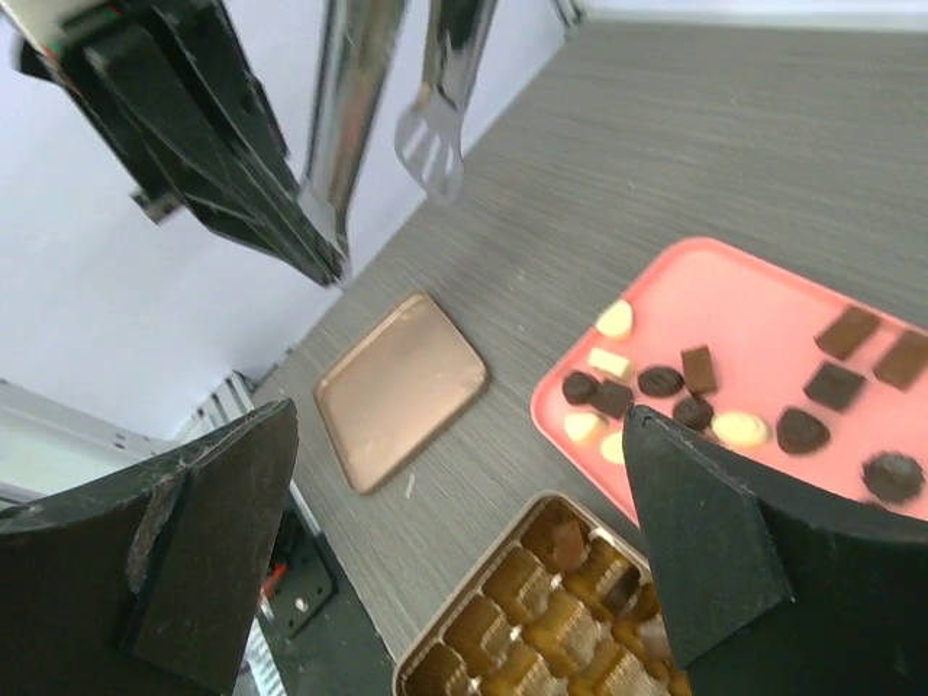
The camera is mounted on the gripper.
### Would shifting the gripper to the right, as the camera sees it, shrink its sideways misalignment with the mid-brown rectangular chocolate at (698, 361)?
yes

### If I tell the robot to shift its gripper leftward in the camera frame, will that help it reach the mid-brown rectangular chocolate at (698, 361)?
no

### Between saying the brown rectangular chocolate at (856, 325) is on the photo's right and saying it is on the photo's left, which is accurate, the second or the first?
the first

